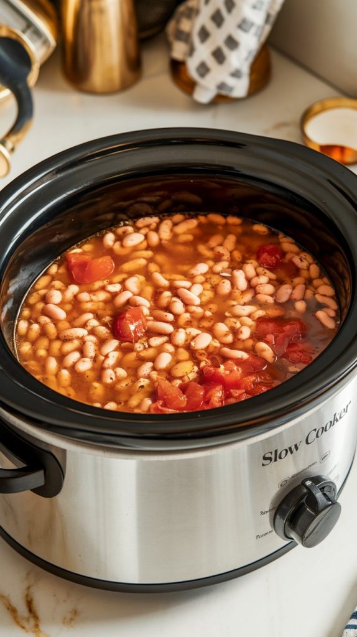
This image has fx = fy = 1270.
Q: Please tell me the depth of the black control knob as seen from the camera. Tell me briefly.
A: Around 32in.
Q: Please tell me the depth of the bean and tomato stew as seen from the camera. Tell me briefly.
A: Around 36in.
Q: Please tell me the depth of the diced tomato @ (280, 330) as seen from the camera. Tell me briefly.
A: Around 36in.
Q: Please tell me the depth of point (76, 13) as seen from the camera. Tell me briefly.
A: Around 47in.
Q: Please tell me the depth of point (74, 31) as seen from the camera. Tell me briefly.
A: Around 48in.
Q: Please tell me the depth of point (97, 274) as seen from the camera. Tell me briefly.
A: Around 38in.
